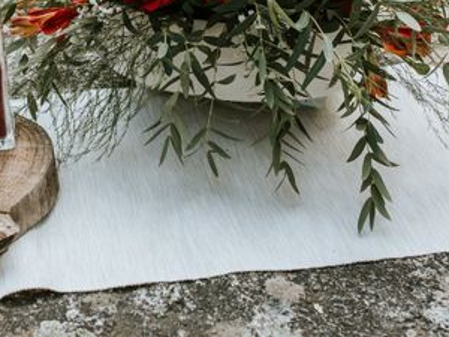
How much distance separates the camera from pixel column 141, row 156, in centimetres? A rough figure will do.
120 centimetres
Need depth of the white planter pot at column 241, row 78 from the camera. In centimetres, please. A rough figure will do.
115 centimetres
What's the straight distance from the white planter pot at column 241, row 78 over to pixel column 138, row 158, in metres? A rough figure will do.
0.12 metres
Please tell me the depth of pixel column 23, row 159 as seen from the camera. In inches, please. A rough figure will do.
45 inches
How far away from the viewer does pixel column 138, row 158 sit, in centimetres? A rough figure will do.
120 centimetres
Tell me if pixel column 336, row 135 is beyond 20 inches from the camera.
yep
